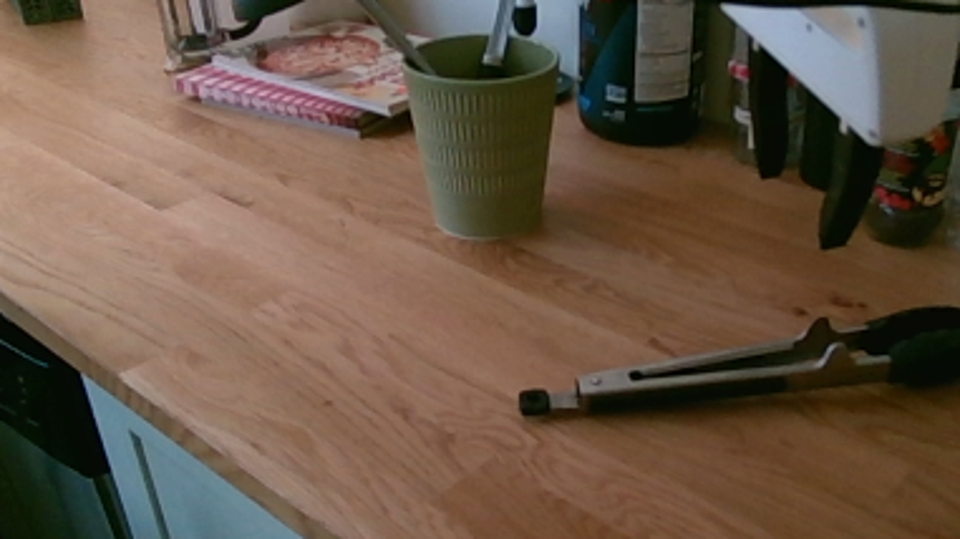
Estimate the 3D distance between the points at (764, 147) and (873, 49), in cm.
18.2
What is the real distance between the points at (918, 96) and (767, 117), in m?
0.159
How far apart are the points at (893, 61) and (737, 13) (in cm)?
16.6
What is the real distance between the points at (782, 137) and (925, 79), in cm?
17.1
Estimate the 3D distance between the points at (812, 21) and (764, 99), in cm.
10.3
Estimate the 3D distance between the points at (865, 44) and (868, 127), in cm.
4.3
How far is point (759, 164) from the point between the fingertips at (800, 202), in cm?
4.2
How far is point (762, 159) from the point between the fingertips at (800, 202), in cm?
4.2
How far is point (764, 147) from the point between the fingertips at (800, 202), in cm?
4.5
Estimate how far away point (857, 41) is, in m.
0.476
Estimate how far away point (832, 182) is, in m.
0.547
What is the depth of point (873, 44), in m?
0.454
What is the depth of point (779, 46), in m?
0.557
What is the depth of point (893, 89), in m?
0.466
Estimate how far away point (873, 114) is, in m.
0.474
